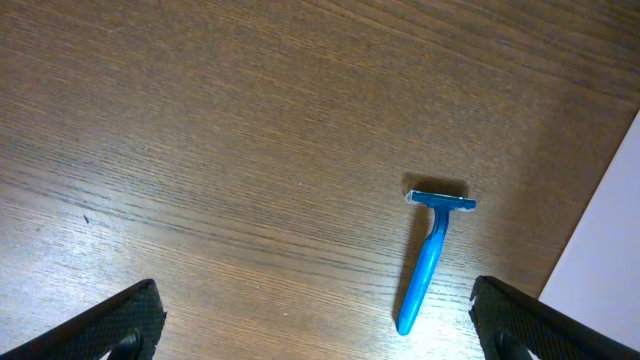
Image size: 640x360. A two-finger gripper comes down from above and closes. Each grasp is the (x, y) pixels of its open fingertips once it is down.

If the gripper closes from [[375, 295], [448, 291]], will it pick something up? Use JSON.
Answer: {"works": true}

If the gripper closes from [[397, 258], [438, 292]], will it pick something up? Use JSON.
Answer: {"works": true}

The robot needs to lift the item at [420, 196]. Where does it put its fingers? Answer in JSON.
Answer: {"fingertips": [[395, 266], [447, 266]]}

